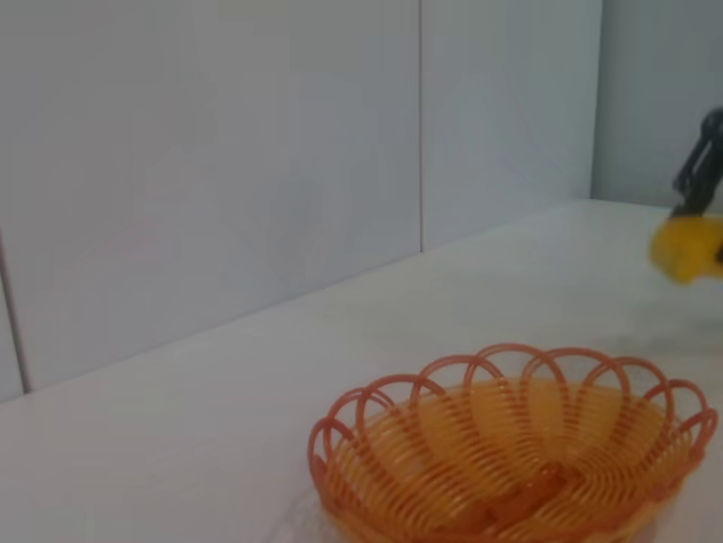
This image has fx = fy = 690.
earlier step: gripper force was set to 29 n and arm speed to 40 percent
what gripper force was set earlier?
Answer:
the gripper force was set to 29 n.
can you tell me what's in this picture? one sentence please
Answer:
an orange woven basket with a looped rim sits on a white surface in front of white panels, with a blurry yellow and black object off to the right.
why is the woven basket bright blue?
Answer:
it isn't blue, it's orange
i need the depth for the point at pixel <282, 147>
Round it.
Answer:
Somewhere near 20 inches.
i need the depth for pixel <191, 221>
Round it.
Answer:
Estimated at 19 inches.
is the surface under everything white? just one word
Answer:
yes
